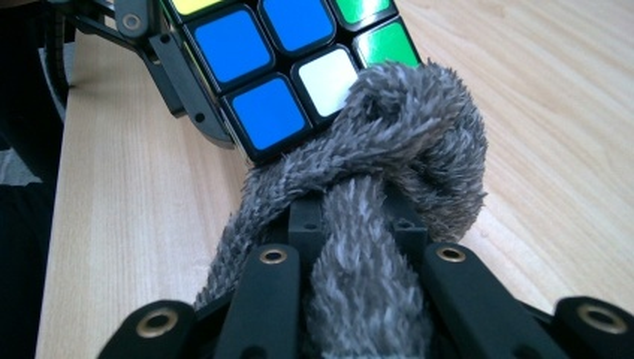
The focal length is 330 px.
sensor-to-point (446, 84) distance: 8.8 cm
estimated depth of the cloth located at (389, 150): 8.5 cm
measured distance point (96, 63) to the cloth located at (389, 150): 30.6 cm
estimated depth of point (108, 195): 20.2 cm
